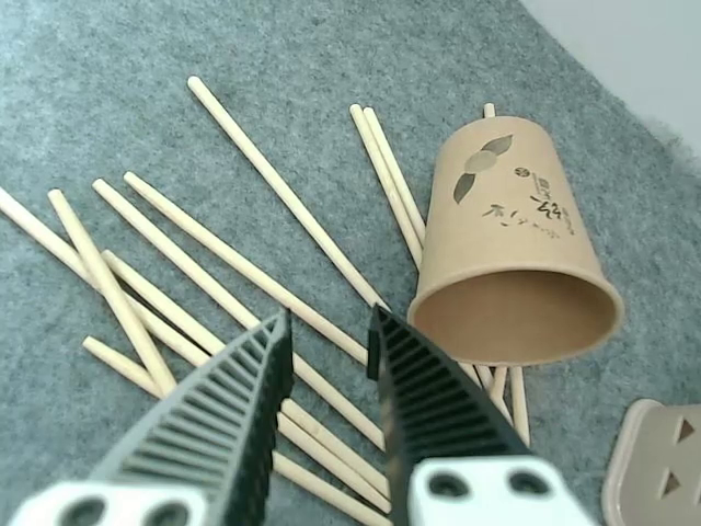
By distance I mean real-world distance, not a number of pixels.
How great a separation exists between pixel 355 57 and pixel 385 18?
0.113 ft

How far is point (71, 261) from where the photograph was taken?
0.168 meters

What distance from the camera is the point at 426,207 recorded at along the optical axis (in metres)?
0.235

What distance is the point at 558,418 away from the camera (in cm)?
23.1

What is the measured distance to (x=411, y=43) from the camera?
262 millimetres

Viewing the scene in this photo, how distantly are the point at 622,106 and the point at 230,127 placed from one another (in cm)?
25.0

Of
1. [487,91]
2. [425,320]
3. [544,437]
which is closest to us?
[425,320]

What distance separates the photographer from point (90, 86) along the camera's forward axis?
0.628ft

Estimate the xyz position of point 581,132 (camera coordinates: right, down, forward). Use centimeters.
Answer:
(13.6, -7.8, 29.3)

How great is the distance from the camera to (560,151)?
0.282m

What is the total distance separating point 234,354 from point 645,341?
0.242 meters

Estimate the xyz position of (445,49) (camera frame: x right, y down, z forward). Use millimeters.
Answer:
(52, -116, 269)

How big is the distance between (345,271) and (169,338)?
73 mm

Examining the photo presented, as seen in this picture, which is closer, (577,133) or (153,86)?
(153,86)

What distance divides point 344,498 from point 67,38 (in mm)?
204

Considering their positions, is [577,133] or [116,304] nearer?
[116,304]

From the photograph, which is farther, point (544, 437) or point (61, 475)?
point (544, 437)

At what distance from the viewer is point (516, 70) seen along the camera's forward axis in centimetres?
28.6

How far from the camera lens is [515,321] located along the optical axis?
0.206 meters

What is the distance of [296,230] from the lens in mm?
206

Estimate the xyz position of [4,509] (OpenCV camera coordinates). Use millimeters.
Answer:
(-103, 73, 146)

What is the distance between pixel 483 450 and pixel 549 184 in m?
0.124

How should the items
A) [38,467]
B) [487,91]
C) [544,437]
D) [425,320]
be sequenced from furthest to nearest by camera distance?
[487,91] > [544,437] > [425,320] > [38,467]
